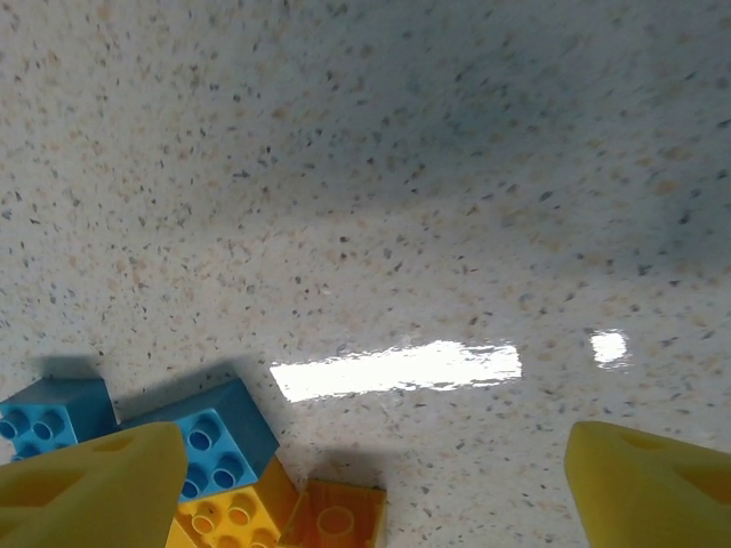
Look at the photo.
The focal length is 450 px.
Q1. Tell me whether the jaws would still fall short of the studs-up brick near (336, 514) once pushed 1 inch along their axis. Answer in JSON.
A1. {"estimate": true}

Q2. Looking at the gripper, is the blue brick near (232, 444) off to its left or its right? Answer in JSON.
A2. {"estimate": "left"}

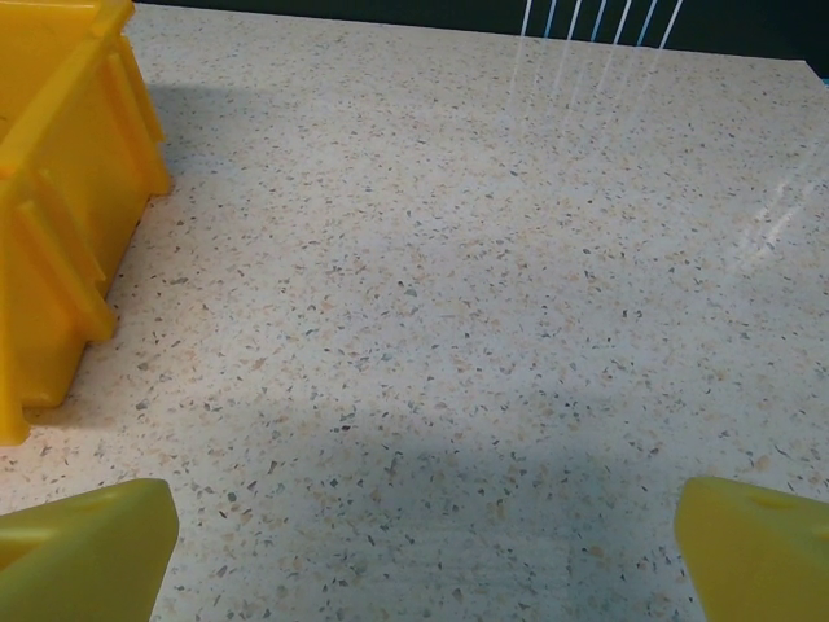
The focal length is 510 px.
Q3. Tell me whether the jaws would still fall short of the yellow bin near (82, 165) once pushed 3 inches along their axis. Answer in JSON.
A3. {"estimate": true}

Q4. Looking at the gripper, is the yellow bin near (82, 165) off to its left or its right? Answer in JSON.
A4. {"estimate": "left"}

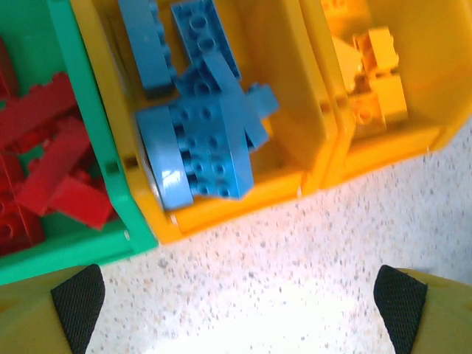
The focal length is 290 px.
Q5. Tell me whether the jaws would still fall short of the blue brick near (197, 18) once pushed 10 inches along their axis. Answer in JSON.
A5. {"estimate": false}

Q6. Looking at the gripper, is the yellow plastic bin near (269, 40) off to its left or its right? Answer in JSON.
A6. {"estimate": "right"}

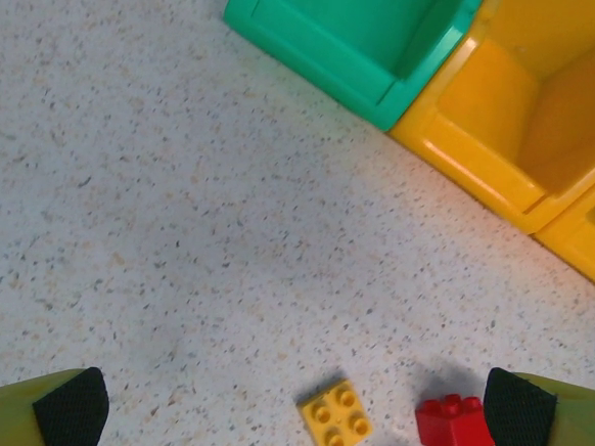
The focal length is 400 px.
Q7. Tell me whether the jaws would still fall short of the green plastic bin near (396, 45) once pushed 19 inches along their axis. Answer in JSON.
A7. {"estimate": false}

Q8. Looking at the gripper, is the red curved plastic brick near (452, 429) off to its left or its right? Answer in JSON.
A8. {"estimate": "right"}

